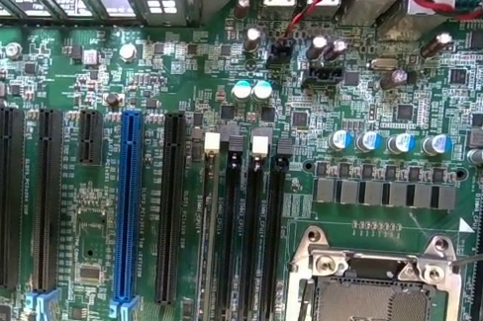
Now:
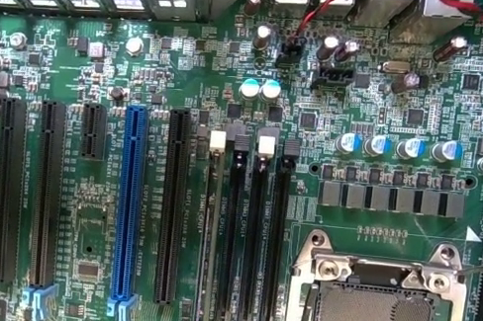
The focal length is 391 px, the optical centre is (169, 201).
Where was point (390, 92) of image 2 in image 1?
[379, 89]
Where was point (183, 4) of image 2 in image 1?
[173, 10]
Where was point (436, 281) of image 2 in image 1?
[432, 273]
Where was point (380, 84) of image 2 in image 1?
[369, 81]
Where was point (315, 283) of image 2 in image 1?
[312, 279]
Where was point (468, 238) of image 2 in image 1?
[461, 229]
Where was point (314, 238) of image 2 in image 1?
[310, 234]
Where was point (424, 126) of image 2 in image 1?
[413, 121]
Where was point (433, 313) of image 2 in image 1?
[429, 304]
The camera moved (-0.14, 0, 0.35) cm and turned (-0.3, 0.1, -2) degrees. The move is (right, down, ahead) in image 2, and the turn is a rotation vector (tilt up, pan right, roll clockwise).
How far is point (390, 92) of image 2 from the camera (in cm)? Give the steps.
In image 1: (379, 89)
Lens distortion: small
With the camera's turn undone = (379, 89) rotated by (0.3, -0.1, 2) degrees = (382, 94)
Parallax in x = 382 - 390 = -8 px, too small to triangulate
Estimated depth ≈ 17.3 cm
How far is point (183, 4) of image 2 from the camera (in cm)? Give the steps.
In image 1: (173, 10)
Lens distortion: small
With the camera's turn undone = (173, 10) rotated by (0.3, -0.1, 2) degrees = (179, 8)
Parallax in x = 179 - 183 = -4 px, too small to triangulate
Estimated depth ≈ 16.5 cm
